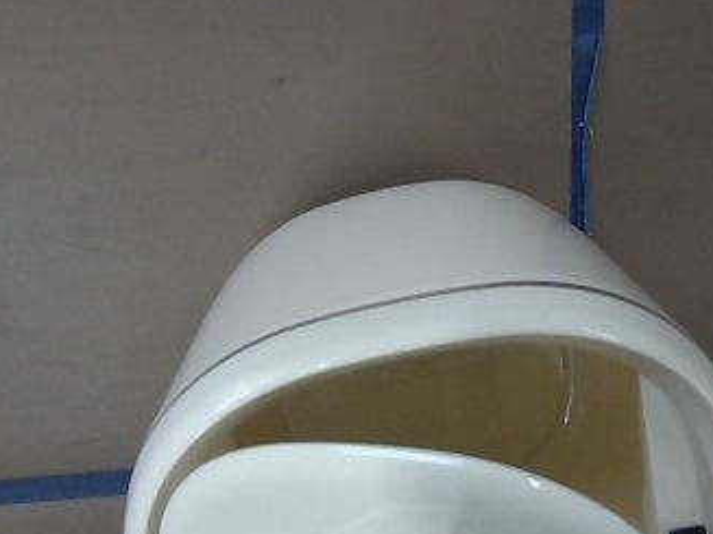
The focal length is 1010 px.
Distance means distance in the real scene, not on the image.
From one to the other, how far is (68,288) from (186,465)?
0.135m

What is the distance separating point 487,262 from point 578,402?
12.4 cm

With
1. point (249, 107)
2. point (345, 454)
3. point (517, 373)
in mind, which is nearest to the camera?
point (345, 454)

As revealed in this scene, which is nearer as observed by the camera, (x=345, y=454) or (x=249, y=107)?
(x=345, y=454)

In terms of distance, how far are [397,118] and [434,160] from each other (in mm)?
17

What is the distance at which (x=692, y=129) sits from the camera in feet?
1.000

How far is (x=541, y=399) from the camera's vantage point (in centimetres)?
33.0

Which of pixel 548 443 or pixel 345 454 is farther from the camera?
pixel 548 443

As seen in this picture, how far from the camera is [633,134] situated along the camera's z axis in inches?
12.02

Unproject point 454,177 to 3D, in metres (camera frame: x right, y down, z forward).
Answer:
(0.030, -0.028, 0.310)

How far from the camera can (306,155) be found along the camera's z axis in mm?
308

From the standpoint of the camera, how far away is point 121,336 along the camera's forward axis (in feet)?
1.072

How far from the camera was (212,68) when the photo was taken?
0.299 m

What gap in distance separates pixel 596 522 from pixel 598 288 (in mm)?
46

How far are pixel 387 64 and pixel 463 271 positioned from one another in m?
0.106

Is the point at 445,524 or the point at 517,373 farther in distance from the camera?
the point at 517,373

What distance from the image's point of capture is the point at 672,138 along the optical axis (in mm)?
306

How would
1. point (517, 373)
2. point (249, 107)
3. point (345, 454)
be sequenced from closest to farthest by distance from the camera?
point (345, 454) → point (249, 107) → point (517, 373)

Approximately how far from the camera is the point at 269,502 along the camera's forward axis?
19.6cm

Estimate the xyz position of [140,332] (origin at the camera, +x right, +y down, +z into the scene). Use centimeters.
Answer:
(-6.8, 2.1, 32.7)

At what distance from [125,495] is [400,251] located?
162 millimetres

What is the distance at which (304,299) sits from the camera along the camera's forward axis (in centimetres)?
22.0

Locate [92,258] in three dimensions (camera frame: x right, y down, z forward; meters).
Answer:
(-0.081, -0.003, 0.318)
